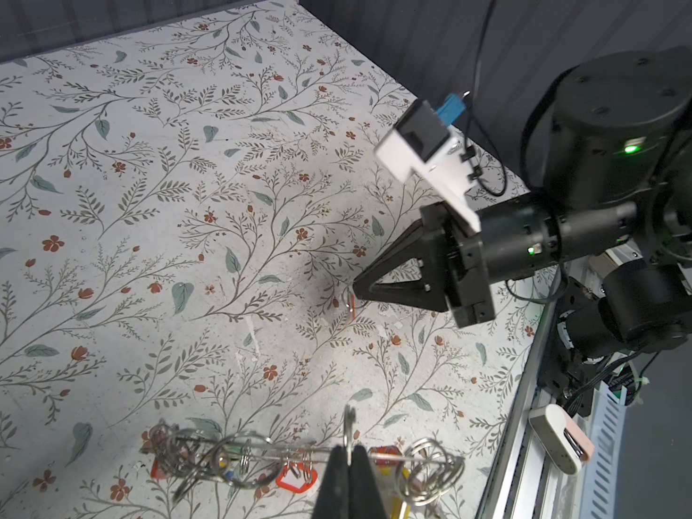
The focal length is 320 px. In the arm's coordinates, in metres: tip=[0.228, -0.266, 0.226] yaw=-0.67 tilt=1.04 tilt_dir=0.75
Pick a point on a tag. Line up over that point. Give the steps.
Tag: at (291, 480)
Going straight down, the gripper lands at: (277, 484)
Gap right in the image ≈ 0.012 m
Gap up in the image ≈ 0.003 m
Image right, in the arm's axes = (cos(yaw), sin(yaw)) = (cos(-0.67), sin(-0.67)) = (0.784, -0.621)
Image up, in the arm's axes = (-sin(yaw), cos(yaw)) = (0.621, 0.784)
Move = gap right * image right + gap up * image up = 0.012 * (0.784, -0.621) + 0.003 * (0.621, 0.784) = (0.011, -0.005) m
New position = tip + move = (0.228, -0.266) + (0.011, -0.005) = (0.239, -0.271) m
Distance to move = sqrt(0.011^2 + (-0.005)^2) = 0.012 m
Lined up before the move (within 0.02 m)? 0.012 < 0.02, so yes
